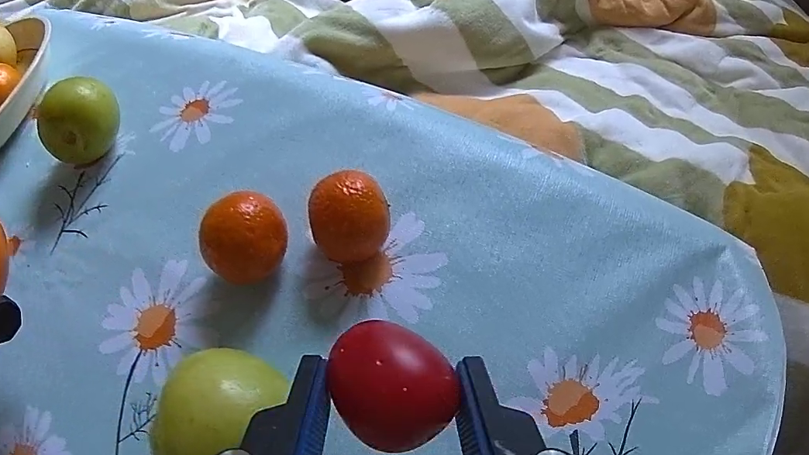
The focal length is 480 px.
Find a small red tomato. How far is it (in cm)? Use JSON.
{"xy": [393, 384], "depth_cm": 10.2}
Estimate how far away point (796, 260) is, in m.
0.28
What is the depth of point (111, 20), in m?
0.34
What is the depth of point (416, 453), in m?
0.16
